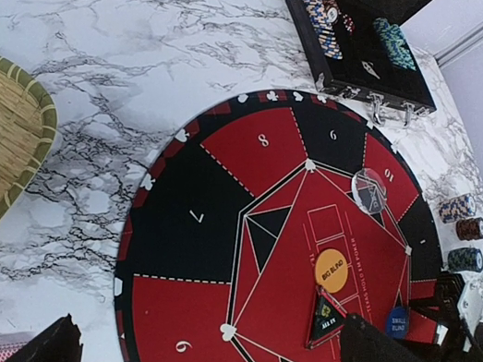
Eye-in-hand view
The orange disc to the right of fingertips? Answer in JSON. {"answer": true}
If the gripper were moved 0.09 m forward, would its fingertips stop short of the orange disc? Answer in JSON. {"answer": true}
